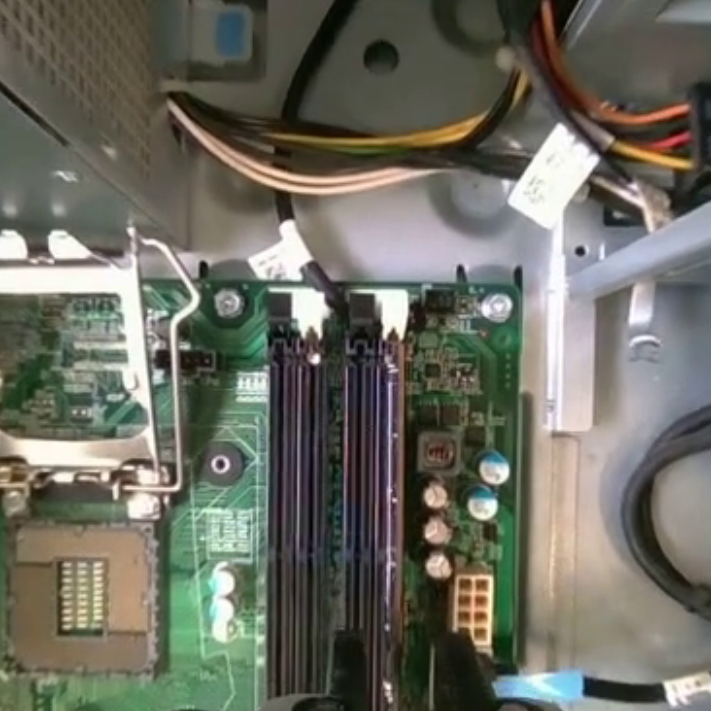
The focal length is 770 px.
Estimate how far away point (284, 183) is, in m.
0.201
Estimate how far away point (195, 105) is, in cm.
19.1
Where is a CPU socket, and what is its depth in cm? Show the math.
Location: (82, 595)
Edge pixels: (10, 596), (157, 599)
Size in pixels = √((157 - 10)² + (599 - 596)²) = 147 px
True size ≈ 4.0 cm
Depth = focal length · true size / size in pixels = 770 · 4.0 / 147 = 21.0 cm
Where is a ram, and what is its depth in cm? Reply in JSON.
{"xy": [391, 507], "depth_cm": 19.5}
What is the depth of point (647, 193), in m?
0.177
